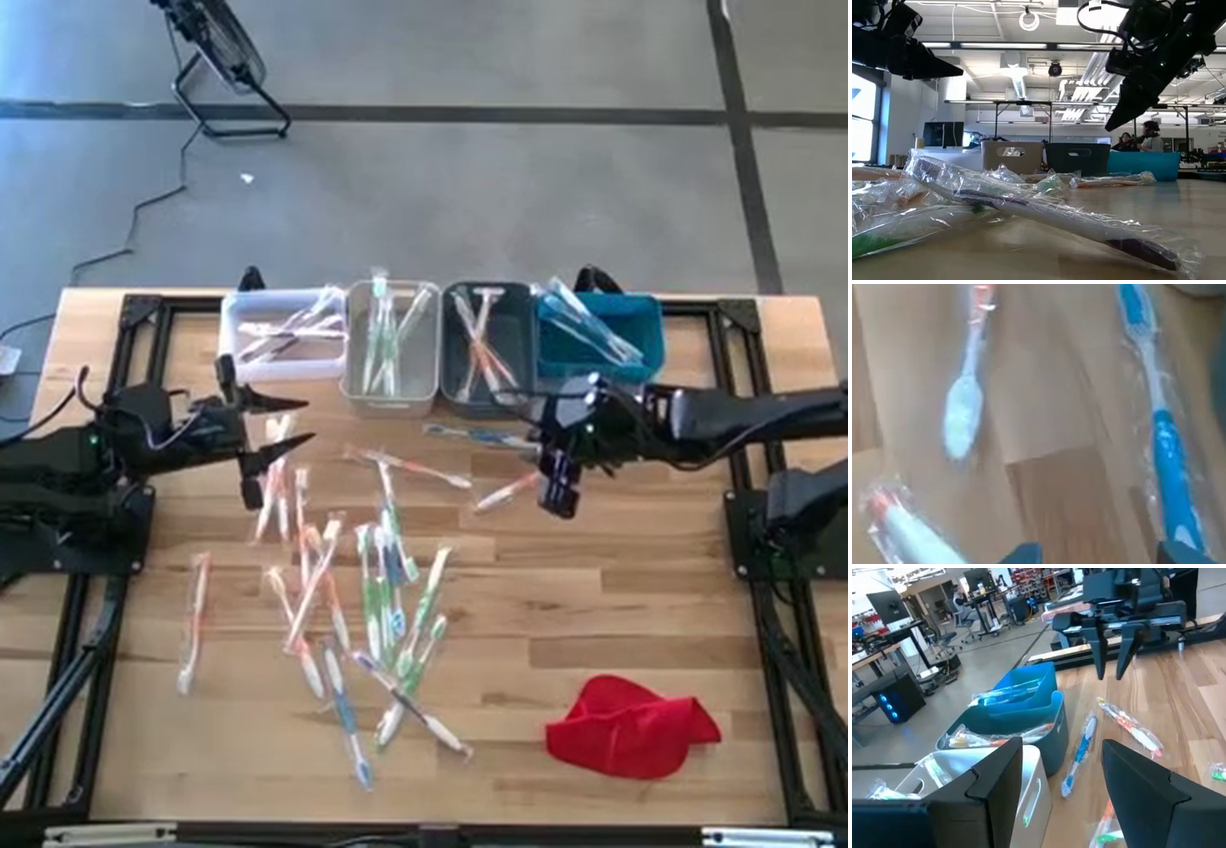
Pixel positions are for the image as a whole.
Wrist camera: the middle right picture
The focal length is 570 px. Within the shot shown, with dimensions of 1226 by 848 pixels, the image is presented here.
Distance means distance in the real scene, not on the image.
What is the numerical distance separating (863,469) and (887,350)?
5.3 centimetres

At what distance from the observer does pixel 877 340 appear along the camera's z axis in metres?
0.242

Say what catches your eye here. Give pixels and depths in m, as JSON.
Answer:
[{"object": "blue toothbrush", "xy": [1162, 437], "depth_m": 0.224}]

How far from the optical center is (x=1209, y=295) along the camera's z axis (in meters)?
0.257

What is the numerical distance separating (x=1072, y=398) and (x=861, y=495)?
0.091 meters

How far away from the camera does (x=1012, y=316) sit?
0.251 meters

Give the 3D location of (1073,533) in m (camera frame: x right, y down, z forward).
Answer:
(0.013, 0.041, 0.209)

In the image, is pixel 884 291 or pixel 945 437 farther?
pixel 884 291

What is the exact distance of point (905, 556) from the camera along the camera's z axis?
0.201m

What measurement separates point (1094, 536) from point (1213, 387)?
0.264 ft

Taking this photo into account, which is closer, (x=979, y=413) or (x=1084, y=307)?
(x=979, y=413)

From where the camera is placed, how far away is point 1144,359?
0.241 meters

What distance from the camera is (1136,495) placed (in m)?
0.217

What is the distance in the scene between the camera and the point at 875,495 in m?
0.212

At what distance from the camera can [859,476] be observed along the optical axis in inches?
8.45

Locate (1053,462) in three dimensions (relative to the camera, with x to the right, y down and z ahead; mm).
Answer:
(6, 15, 222)

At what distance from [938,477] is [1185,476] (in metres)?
0.095
